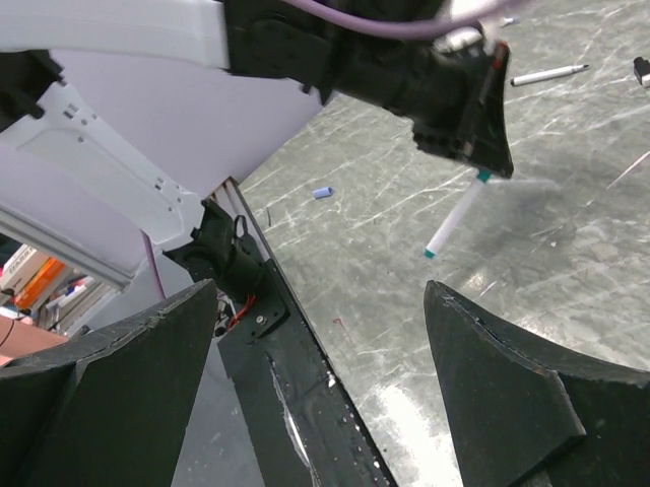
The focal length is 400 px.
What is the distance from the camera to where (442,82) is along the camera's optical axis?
1.029 feet

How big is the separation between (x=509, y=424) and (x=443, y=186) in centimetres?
44.9

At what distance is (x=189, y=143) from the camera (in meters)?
0.735

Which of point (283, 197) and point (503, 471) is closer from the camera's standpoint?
point (503, 471)

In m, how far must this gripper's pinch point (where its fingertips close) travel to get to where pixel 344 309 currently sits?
0.337

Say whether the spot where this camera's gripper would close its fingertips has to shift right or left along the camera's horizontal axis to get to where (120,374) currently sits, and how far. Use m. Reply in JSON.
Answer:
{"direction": "left", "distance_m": 0.039}

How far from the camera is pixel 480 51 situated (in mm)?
314

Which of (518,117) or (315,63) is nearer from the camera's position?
(315,63)

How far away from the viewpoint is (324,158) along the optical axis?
67.0cm

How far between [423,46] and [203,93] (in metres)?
0.505

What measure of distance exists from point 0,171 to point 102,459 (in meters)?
0.736

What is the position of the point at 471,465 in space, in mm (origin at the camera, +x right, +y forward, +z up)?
(35, 98, -56)

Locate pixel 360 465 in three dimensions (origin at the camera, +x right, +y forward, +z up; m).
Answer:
(0.025, 0.370, -0.209)

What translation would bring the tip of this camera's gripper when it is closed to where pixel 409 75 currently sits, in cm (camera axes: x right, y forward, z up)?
(6.4, 15.3, 14.5)

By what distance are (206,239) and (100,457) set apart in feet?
1.365

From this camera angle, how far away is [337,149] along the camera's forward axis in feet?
2.181

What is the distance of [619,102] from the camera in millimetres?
431

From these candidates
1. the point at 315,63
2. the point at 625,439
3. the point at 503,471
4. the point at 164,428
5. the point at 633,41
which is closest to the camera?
the point at 625,439

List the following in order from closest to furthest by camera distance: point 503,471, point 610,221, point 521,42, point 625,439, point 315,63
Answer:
1. point 625,439
2. point 503,471
3. point 315,63
4. point 610,221
5. point 521,42

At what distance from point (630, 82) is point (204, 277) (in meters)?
0.544

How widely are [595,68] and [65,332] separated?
3.381ft

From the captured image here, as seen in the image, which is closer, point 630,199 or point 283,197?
point 630,199

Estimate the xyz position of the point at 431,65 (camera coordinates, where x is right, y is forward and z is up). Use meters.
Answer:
(0.076, 0.308, 0.137)

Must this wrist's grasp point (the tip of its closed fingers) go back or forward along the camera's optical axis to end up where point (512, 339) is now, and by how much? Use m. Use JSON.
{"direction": "back", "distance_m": 0.060}

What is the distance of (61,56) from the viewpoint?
584 mm

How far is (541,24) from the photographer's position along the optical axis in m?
0.564

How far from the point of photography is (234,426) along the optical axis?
0.467 m
